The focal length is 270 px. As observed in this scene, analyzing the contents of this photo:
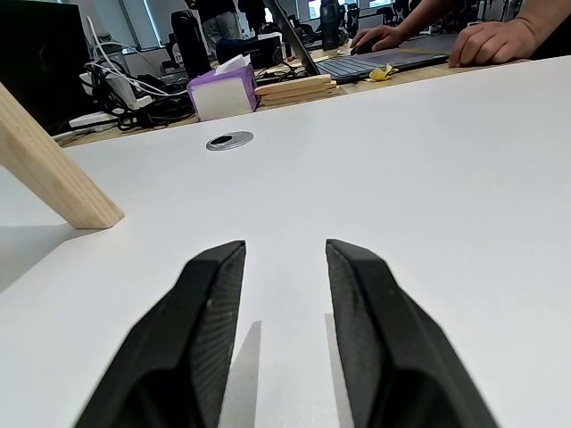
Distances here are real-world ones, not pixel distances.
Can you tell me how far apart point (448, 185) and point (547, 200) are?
5.1 centimetres

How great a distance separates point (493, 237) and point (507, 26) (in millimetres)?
516

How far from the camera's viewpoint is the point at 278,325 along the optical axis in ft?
0.40

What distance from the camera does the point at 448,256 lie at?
135 millimetres

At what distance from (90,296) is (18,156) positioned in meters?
0.11

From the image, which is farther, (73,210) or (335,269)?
(73,210)

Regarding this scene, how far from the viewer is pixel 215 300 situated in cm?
6.8

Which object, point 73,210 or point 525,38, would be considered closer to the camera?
point 73,210

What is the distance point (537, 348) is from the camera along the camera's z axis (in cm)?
9.5

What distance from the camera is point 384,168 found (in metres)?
0.21

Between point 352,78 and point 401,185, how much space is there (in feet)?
1.40

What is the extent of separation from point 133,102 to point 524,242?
758mm

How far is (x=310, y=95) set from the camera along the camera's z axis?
0.47 metres

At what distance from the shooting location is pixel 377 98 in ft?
1.23

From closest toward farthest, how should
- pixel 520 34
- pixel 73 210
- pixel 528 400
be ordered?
pixel 528 400, pixel 73 210, pixel 520 34

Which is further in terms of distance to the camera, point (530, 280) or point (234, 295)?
point (530, 280)

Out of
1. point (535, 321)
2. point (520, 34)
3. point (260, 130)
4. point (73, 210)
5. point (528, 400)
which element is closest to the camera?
point (528, 400)

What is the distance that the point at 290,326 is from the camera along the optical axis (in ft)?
0.39

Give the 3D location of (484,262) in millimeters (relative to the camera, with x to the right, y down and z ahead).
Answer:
(94, 16, 129)

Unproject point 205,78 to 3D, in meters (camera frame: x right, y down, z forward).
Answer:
(-0.135, -0.255, 0.459)

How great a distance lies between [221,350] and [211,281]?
2.2cm

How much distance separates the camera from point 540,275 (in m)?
0.12

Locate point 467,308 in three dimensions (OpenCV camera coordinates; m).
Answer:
(0.075, 0.033, 0.112)
